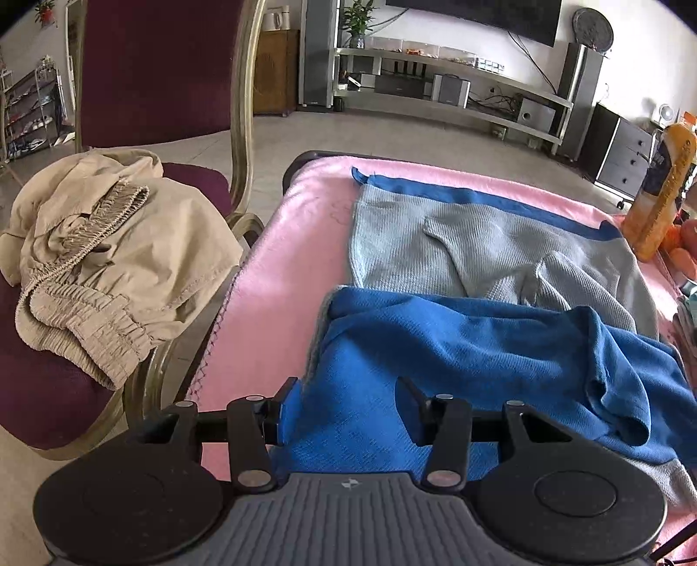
Query: Okay, the surface at (151, 363) versus the surface at (597, 127): which one's closer to the camera?
Result: The surface at (151, 363).
Query: Okay, the surface at (153, 386) versus the surface at (204, 340): which one's closer to the camera?
Result: The surface at (153, 386).
Query: Okay, the surface at (255, 547) versus the surface at (394, 435): which one's closer to the camera?
Result: The surface at (255, 547).
Query: how far away is the surface at (88, 442) from the camera in this shot
Use millimetres.
Result: About 163 mm.
Query: Estimate how far the surface at (153, 386) lies from the surface at (151, 363) in the physical scene. Use millimetres.
Result: About 18 mm.
Query: What's the spatial distance between the surface at (255, 547) and the surface at (88, 442)? Use millimetres.
Result: About 224 mm.
Query: How far is the surface at (597, 127) to the surface at (204, 340)? Use millimetres.
Result: About 2547 mm.
